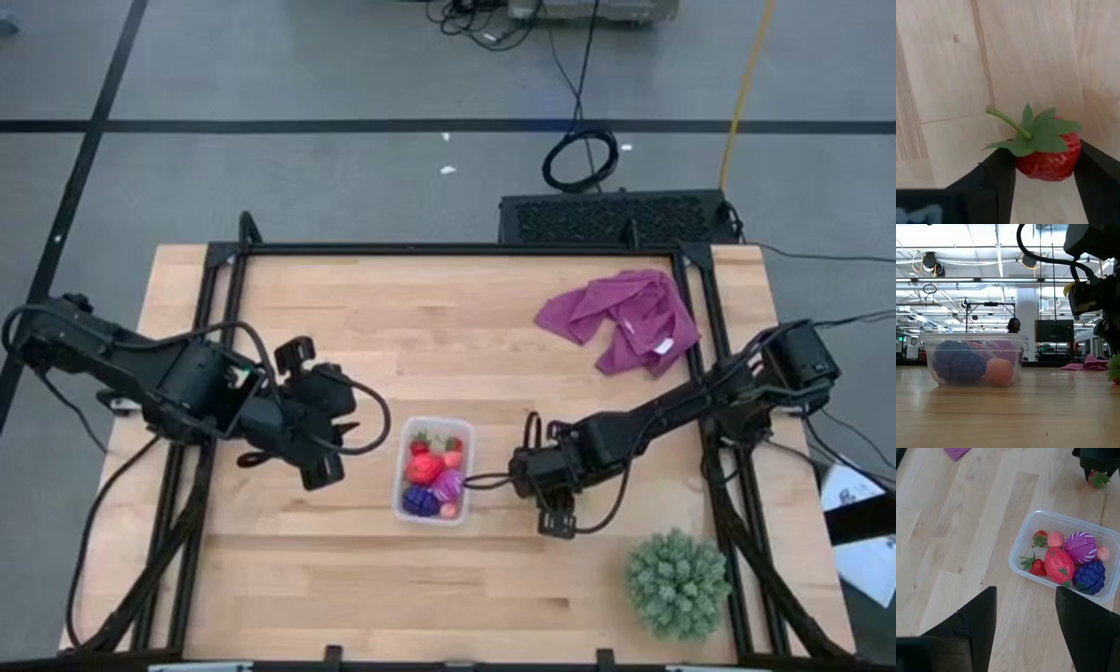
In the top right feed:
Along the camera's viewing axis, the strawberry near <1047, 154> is 0.08 m out.
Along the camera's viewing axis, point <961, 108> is 0.12 m out.
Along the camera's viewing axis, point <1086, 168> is 0.08 m out.
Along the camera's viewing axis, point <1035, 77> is 0.10 m out.
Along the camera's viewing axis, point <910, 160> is 0.13 m out.
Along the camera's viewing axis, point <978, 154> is 0.12 m out.
